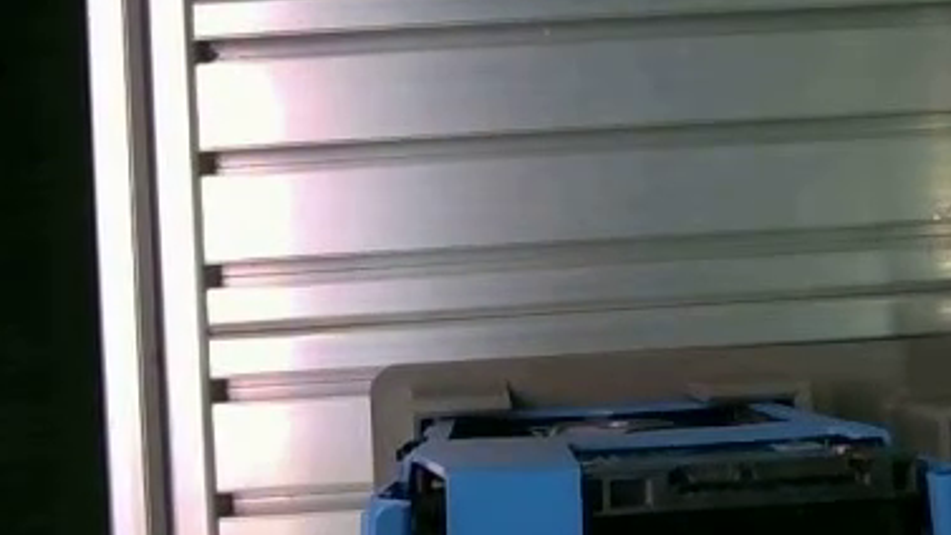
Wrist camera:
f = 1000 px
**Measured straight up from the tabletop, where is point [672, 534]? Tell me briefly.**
It's 6.1 inches up.

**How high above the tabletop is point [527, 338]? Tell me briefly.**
It's 0.0 inches up.

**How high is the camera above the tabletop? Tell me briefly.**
The camera is at 13.8 inches.

